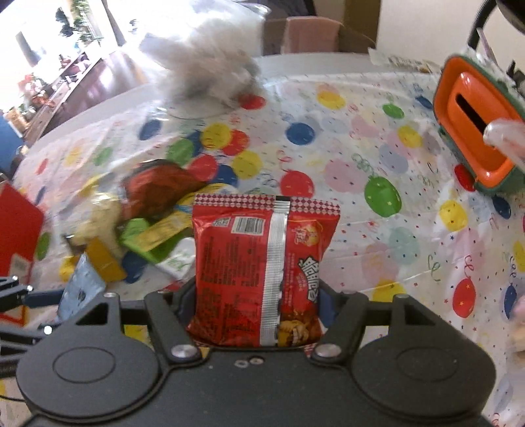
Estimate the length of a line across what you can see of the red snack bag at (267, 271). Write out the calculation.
True span ≈ 6.6 cm
Edges: (195, 269), (319, 273)
Apparent span = √((319 - 195)² + (273 - 269)²) = 124 px
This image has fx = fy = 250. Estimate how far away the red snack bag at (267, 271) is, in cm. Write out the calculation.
Distance from the camera = focal length · true span / apparent span = 250 · 6.6 / 124 = 13.3 cm
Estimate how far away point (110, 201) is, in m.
0.247
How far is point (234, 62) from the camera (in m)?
0.288
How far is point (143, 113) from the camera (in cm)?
39.4
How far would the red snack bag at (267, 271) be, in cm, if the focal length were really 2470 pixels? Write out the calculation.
Distance from the camera = focal length · true span / apparent span = 2470 · 6.6 / 124 = 131.5 cm
